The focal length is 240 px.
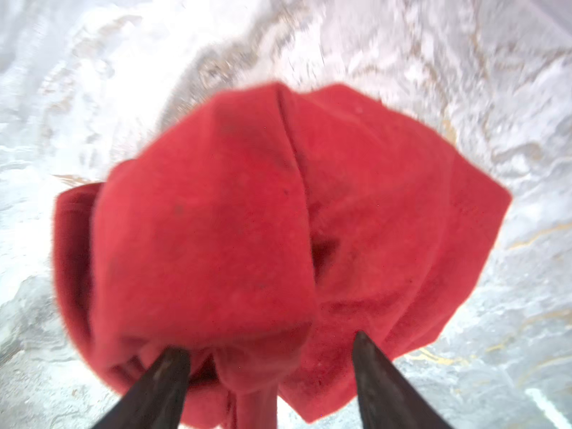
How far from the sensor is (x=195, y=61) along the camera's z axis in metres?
0.187

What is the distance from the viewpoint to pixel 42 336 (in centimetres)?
22.7

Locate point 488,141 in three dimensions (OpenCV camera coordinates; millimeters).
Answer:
(125, -43, 160)

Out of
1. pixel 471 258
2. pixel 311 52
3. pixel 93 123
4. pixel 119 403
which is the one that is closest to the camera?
pixel 119 403

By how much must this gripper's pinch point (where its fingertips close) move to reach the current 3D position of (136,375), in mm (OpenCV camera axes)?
(-59, 19, 10)

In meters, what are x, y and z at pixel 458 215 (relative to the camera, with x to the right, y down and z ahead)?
(0.100, 0.000, 0.149)

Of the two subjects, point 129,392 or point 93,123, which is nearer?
point 129,392

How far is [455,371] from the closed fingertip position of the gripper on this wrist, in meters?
0.149

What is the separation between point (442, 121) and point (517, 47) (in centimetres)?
5.5

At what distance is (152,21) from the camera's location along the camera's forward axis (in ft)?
0.628

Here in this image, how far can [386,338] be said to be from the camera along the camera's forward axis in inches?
6.01

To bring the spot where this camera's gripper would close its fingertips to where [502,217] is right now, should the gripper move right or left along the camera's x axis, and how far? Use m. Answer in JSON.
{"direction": "right", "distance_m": 0.136}

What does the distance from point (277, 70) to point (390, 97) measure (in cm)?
8.1

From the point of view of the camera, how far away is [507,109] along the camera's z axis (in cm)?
15.7

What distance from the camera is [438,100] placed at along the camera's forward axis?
0.163 m

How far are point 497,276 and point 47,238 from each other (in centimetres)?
37.3

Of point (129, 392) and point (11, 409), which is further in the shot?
point (11, 409)

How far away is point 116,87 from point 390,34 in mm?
224

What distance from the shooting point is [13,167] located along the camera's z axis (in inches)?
8.80

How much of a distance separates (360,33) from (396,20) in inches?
0.91

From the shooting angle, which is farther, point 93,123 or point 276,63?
point 93,123

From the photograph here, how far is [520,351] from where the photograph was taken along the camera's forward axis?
0.164 metres

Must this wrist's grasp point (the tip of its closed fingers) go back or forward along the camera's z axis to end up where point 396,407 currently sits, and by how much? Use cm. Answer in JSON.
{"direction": "back", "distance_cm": 2.9}

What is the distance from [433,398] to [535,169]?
0.496 ft

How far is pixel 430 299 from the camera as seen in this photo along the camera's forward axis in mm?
151

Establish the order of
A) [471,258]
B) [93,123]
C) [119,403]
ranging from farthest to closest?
[93,123] > [471,258] > [119,403]

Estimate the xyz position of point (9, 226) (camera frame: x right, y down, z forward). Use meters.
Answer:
(-0.286, 0.011, 0.228)
